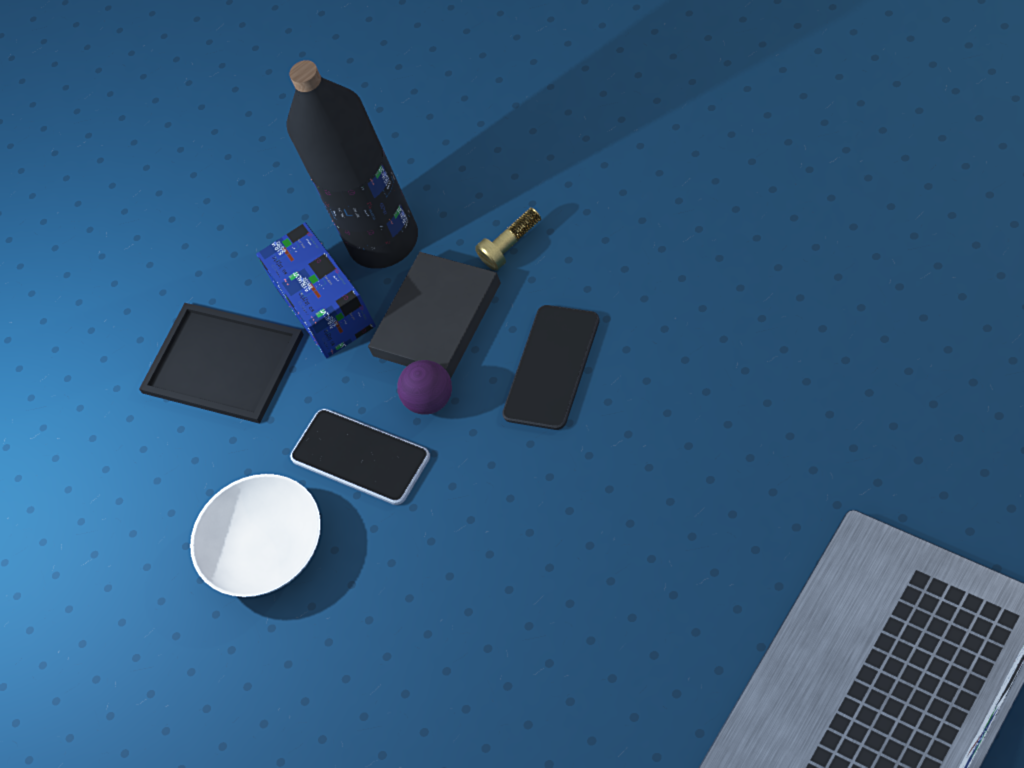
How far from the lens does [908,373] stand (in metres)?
2.111

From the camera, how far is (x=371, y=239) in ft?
7.505

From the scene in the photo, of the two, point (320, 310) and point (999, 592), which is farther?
point (320, 310)

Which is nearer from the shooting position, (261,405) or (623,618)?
(623,618)

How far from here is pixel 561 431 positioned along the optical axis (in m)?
2.168

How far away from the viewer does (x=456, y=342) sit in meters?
2.231

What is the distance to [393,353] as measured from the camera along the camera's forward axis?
2.243m

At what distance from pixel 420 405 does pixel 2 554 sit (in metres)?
0.512

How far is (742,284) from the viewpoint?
221.5 cm

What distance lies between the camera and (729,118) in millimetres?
2338

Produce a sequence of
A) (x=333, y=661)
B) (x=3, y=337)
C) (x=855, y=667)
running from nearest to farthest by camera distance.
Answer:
(x=855, y=667) → (x=333, y=661) → (x=3, y=337)

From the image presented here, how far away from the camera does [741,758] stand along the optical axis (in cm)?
192.1

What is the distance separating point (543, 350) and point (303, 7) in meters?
0.659

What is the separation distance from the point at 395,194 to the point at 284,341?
21.8 centimetres

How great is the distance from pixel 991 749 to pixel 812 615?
0.217 m

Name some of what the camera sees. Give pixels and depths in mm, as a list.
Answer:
- tray [222, 362]: 2314 mm
- box [435, 313]: 2258 mm

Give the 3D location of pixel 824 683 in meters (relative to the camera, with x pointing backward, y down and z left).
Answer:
(-1.941, 0.294, -0.307)

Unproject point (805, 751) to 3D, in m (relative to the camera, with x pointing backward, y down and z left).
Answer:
(-1.910, 0.355, -0.283)
